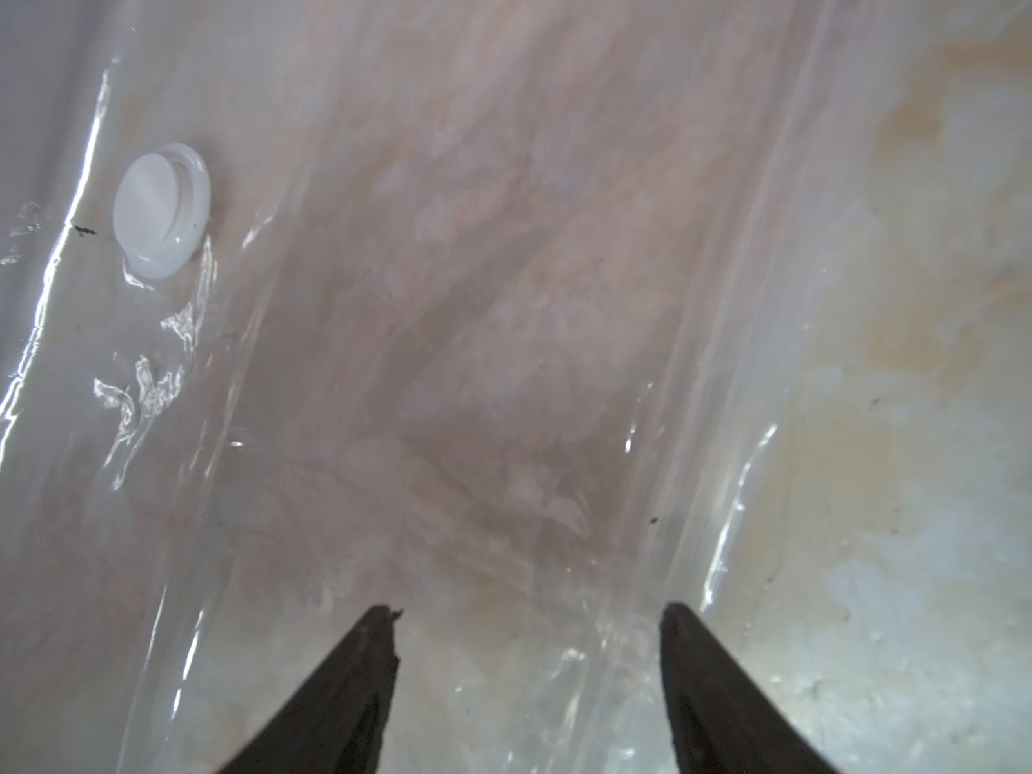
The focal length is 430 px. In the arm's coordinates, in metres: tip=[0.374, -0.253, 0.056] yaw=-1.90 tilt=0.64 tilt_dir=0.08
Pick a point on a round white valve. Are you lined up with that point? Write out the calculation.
Round white valve: at (162, 197)
Where the gripper would land if lowered vertically: (561, 569)
Error right in the picture ≈ -0.181 m
Error up in the picture ≈ 0.140 m
Picture right, in the arm's axes = (cos(yaw), sin(yaw)) = (cos(-1.90), sin(-1.90)) = (-0.323, -0.946)
Picture up, in the arm's axes = (-sin(yaw), cos(yaw)) = (0.946, -0.323)
Move = error right × picture right + error up × picture up = -0.181 × (-0.323, -0.946) + 0.140 × (0.946, -0.323) = (0.191, 0.126) m
Goal = tip + move = (0.374, -0.253) + (0.191, 0.126) = (0.565, -0.127) m
Distance to move = √(0.191² + 0.126²) = 0.229 m
Lined up (within 0.02 m)? 0.229 ≥ 0.02, so no
